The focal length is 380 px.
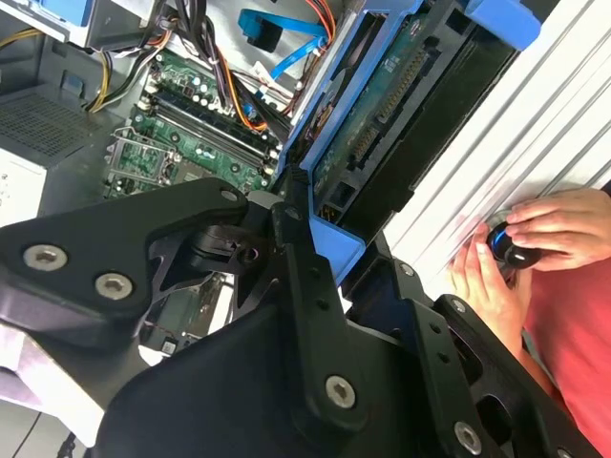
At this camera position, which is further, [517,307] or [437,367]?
[517,307]

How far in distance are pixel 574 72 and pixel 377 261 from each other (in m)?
0.426

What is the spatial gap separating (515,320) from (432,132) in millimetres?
486

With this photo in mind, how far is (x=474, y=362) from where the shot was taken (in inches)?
4.16

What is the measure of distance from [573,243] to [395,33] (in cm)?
42.3

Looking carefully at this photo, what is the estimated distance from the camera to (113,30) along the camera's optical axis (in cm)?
27.8

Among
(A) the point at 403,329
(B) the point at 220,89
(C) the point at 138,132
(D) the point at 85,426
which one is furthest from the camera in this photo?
(C) the point at 138,132

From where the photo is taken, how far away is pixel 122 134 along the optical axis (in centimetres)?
41.8

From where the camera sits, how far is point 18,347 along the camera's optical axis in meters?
0.063

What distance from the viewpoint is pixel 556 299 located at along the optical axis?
61.7cm

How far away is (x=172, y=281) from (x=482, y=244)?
0.439m

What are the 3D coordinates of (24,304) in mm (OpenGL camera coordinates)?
(-44, -12, -59)

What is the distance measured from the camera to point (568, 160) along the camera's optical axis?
0.454 m

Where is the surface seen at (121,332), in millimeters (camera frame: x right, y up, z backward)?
(-31, -18, -64)

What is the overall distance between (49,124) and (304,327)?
382mm

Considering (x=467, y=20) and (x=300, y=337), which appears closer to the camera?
(x=300, y=337)

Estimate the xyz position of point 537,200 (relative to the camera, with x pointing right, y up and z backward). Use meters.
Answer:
(0.278, 0.032, -0.448)

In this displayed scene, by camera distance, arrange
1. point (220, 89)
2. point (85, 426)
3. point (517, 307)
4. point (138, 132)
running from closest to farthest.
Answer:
point (85, 426)
point (220, 89)
point (138, 132)
point (517, 307)

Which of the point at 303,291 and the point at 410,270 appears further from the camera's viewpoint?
the point at 410,270

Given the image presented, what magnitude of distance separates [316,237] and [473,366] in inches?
2.29

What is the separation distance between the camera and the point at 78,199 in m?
0.407

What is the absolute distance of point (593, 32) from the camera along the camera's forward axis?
385mm

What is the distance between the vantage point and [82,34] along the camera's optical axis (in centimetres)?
24.9
